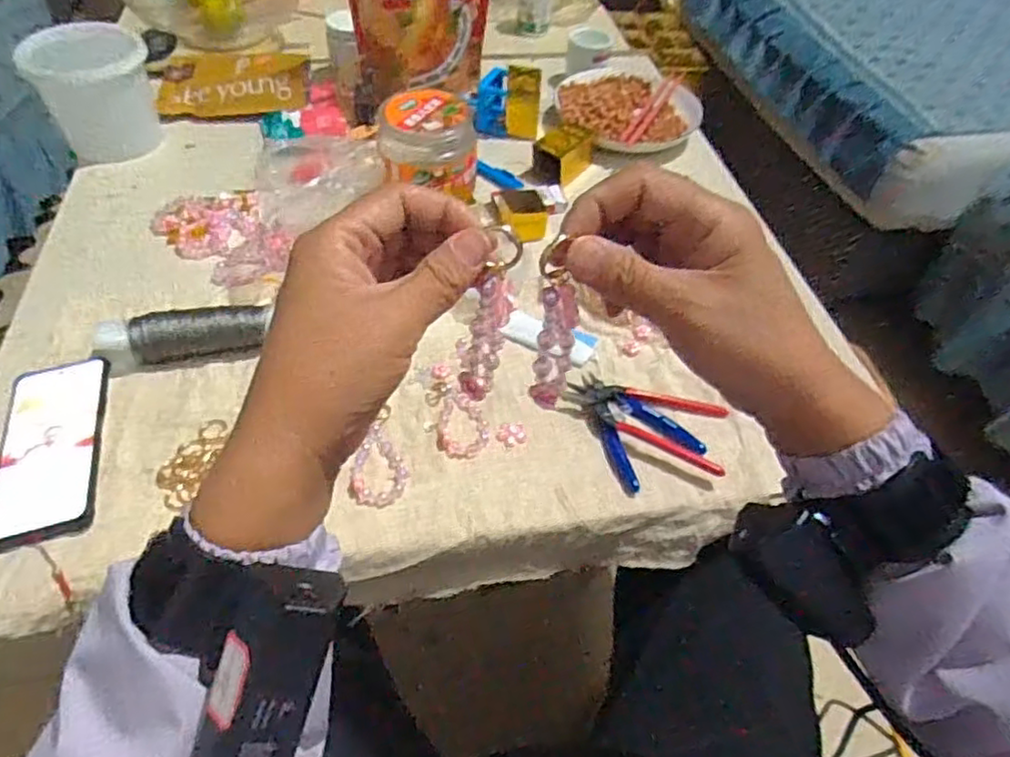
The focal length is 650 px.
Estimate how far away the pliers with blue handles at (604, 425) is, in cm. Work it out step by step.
Opposite edges: (569, 384), (721, 472)
True span ~ 15.1 cm
Span in the image = sqrt((721 - 569)**2 + (472 - 384)**2) = 176 px
Depth = focal length * true span / span in the image = 650 * 15.1 / 176 = 55.8 cm
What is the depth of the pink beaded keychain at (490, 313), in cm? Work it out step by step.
Opposite edges: (507, 228), (473, 401)
True span ~ 8.4 cm
Span in the image = sqrt((507 - 473)**2 + (401 - 228)**2) = 176 px
Depth = focal length * true span / span in the image = 650 * 8.4 / 176 = 31.0 cm
